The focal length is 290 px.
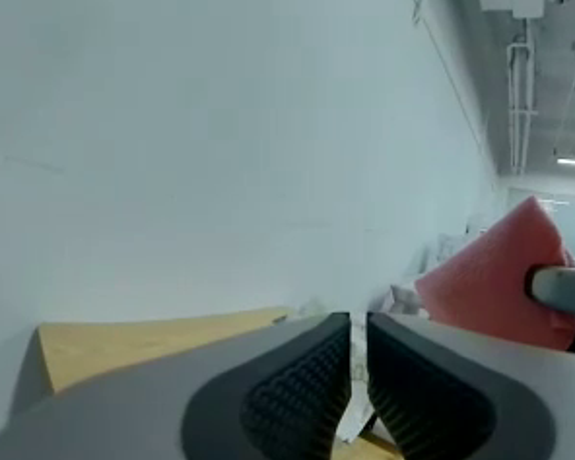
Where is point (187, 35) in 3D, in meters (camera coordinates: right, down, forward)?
(-0.212, -0.359, 0.494)

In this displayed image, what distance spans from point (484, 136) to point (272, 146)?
3125mm

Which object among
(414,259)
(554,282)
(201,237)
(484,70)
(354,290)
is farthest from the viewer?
(484,70)

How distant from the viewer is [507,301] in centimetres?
14.8

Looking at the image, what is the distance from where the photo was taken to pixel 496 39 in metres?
2.159

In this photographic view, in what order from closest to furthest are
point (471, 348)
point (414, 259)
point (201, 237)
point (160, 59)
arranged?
point (471, 348) < point (160, 59) < point (201, 237) < point (414, 259)

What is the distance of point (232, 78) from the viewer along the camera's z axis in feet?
1.931

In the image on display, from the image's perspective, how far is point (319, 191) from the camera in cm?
88.0

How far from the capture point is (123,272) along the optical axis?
1.777 feet

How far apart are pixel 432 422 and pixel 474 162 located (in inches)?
120.86

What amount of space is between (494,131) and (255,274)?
396.1cm

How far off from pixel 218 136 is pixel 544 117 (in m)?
5.397

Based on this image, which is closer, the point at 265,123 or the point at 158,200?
the point at 158,200

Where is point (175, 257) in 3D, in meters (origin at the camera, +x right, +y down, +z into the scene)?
(-0.226, 0.058, 0.611)

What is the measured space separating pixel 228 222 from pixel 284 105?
31.9 cm

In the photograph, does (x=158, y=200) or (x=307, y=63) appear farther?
(x=307, y=63)

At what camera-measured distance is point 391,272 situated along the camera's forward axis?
139.2 centimetres

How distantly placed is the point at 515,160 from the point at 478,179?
6.691 ft

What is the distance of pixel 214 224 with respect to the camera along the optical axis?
65.8cm

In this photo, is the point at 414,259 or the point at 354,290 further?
the point at 414,259

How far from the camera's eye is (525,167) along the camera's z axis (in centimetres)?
418.3

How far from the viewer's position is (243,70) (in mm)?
602

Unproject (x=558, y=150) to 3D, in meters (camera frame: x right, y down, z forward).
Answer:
(4.752, -1.238, 3.639)
